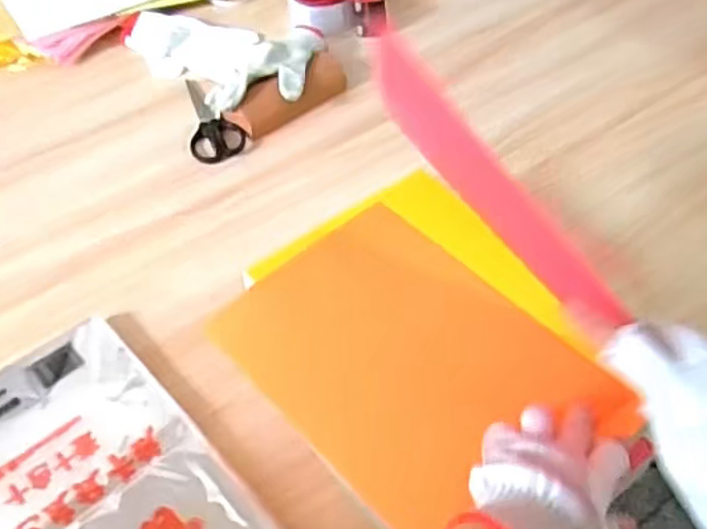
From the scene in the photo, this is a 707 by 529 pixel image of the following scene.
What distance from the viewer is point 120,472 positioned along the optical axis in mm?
636

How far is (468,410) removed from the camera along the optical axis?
1.995 feet

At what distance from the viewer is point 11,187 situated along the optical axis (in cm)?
87.9

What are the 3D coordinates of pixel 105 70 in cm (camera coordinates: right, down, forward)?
(-32.6, -25.4, 99.7)

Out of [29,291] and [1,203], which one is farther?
[1,203]

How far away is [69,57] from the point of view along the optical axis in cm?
100.6

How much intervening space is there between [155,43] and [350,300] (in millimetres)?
565

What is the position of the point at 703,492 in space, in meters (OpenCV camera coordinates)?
(0.171, 0.112, 0.384)

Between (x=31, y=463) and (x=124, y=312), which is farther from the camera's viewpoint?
(x=124, y=312)

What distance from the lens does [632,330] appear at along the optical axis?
40.3cm

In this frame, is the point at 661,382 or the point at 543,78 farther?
the point at 543,78

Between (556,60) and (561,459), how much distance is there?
703 millimetres

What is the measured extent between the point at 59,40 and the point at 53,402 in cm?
55.8

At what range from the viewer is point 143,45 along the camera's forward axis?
3.349 ft

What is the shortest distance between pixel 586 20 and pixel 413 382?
70.1 cm

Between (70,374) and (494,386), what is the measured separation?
37.6 centimetres

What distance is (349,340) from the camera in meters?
0.645

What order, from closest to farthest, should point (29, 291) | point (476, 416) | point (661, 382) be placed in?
point (661, 382) < point (476, 416) < point (29, 291)

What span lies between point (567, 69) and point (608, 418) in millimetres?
616

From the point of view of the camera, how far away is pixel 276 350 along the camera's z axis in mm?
644

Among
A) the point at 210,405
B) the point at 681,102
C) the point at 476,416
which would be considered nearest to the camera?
the point at 476,416

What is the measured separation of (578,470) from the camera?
18.39 inches

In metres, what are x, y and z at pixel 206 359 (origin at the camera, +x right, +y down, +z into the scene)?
(-0.140, 0.091, 0.722)
